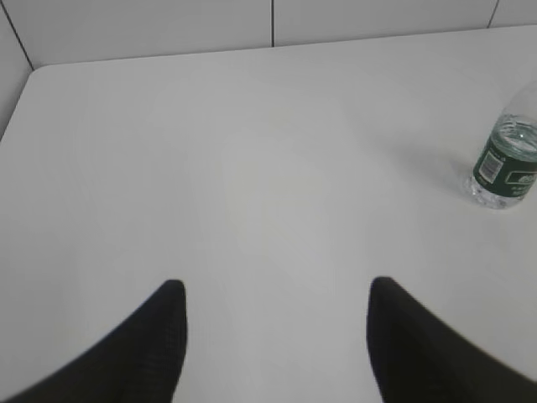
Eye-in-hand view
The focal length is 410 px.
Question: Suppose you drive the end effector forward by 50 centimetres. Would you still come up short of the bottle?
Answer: No

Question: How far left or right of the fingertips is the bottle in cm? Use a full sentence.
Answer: The horizontal offset in the image from the tool tip to the bottle is 23.8 centimetres right.

